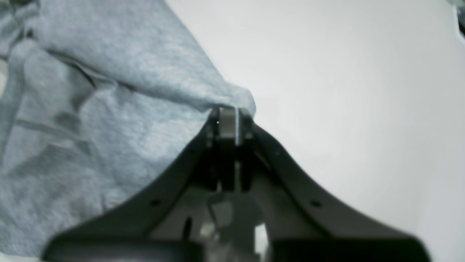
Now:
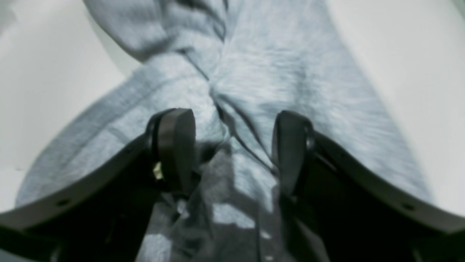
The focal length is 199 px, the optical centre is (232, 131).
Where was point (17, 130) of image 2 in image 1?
out of view
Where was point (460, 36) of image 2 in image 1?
out of view
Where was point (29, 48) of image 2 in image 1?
out of view
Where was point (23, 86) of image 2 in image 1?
out of view
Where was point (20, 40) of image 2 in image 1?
out of view
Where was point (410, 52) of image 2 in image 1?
out of view
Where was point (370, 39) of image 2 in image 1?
out of view
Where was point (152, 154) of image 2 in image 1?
on the gripper
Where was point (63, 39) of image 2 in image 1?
out of view
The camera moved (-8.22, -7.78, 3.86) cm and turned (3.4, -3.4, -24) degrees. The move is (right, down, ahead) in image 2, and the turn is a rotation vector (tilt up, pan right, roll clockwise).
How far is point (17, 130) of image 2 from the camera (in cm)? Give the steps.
Same point in image 1: out of view, so can't triangulate
Depth by eye: about 15.4 cm
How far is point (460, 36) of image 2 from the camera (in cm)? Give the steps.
Same point in image 1: out of view, so can't triangulate
Depth by eye: about 23.4 cm
